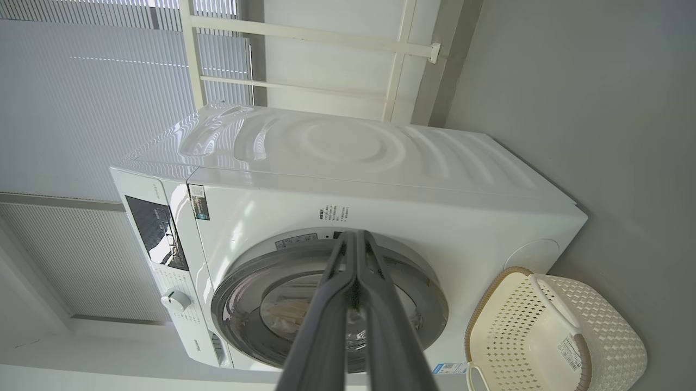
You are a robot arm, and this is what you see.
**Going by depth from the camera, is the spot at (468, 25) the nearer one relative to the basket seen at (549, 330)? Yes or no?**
No.

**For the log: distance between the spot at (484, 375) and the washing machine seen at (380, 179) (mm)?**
Approximately 480 millimeters.

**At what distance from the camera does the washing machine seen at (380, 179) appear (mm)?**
Approximately 468 millimeters.

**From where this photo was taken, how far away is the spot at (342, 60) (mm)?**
Approximately 1176 millimeters.

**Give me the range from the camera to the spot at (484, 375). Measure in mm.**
Approximately 565 millimeters.

